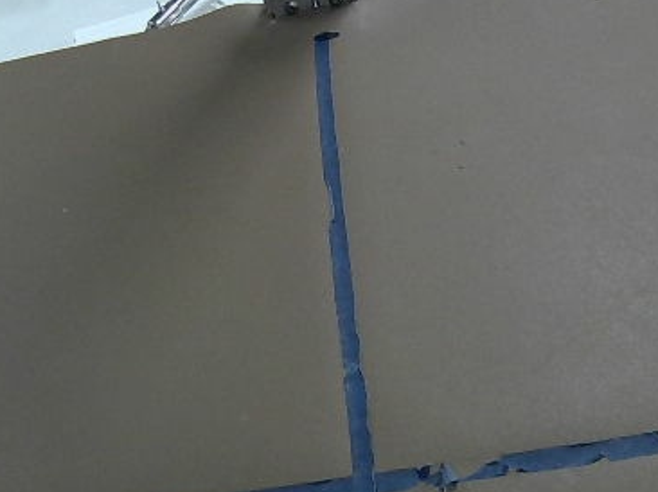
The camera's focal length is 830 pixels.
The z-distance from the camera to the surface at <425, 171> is 47.8 cm.
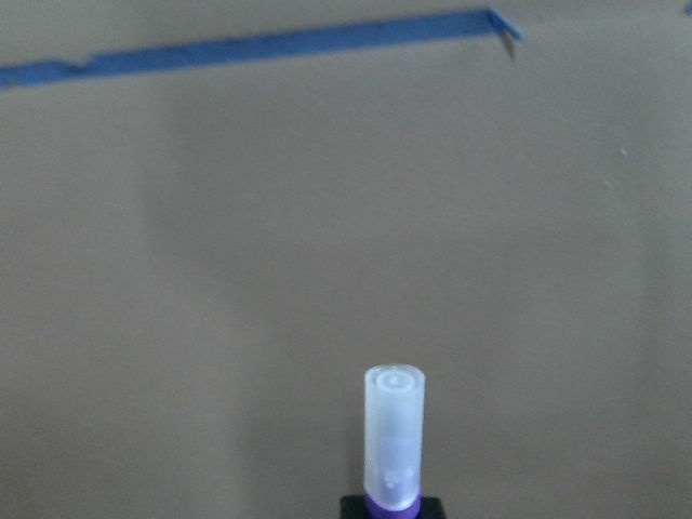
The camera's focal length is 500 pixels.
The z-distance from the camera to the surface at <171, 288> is 22.2 cm.
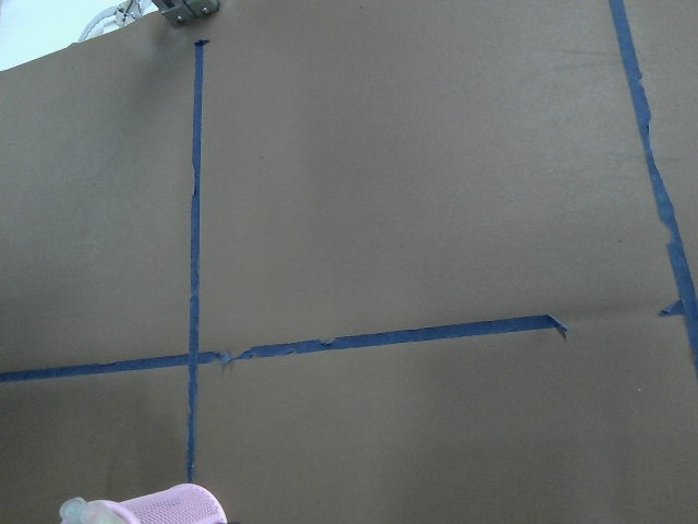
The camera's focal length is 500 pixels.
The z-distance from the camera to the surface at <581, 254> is 37.1 cm.
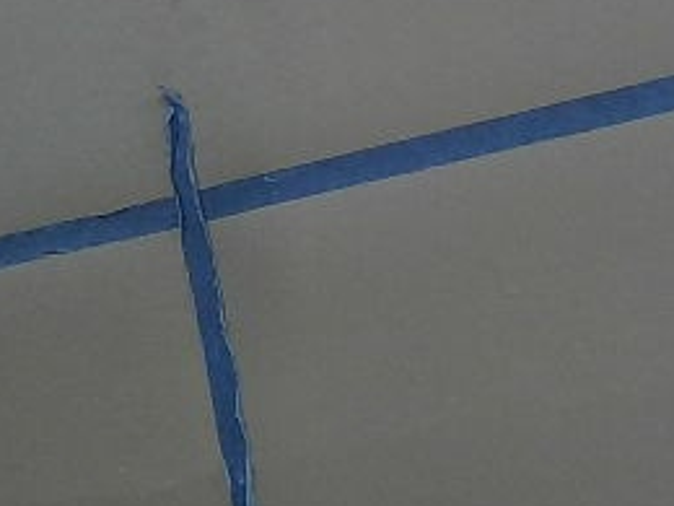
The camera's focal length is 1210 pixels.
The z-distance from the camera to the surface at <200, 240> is 37.3 cm.
